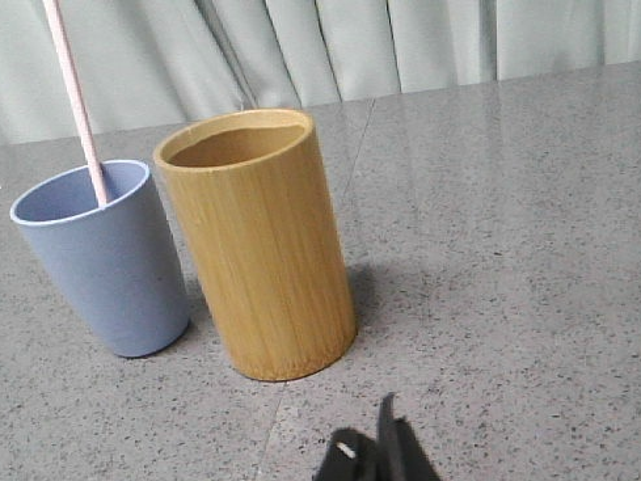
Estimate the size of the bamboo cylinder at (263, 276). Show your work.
Actual span ~ 15.0 cm
Edge pixels: (228, 114), (286, 379)
Span in pixels = sqrt((286 - 228)**2 + (379 - 114)**2) = 271 px
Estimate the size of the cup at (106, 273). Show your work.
Actual span ~ 12.0 cm
Edge pixels: (72, 169), (134, 356)
Span in pixels = sqrt((134 - 72)**2 + (356 - 169)**2) = 197 px
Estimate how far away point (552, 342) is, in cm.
35.6
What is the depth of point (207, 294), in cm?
35.4
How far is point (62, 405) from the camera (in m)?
0.383
